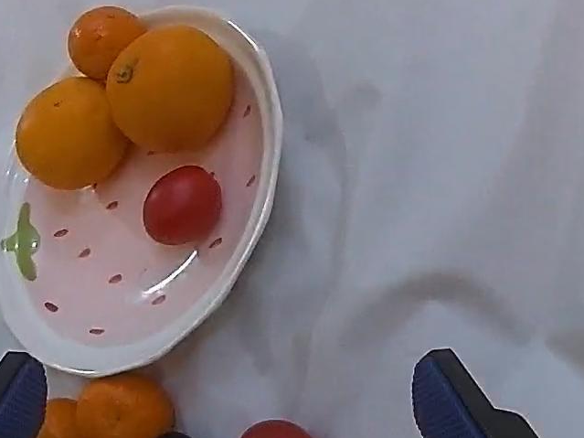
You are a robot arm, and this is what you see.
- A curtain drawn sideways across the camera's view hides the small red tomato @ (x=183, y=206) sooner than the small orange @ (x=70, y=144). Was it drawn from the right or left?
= right
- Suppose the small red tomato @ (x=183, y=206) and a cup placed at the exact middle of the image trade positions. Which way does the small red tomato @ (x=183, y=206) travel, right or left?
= right
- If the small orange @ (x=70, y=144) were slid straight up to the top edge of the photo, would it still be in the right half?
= no
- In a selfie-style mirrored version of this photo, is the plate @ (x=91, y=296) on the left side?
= no
